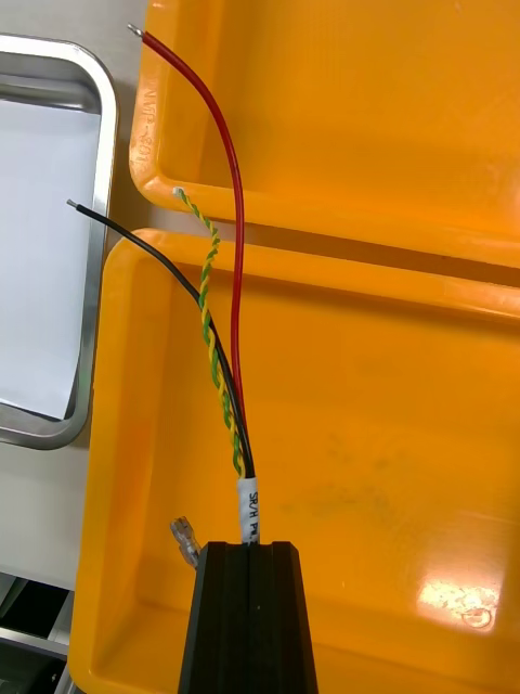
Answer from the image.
Out of the spot at (388, 544) and the spot at (427, 46), the one further from the camera is the spot at (388, 544).
Comparing how far the spot at (407, 338) and the spot at (25, 516) are from the camera, the nearer is the spot at (407, 338).
The range offset of the spot at (38, 503) beyond the spot at (296, 362) is 0.05 meters.
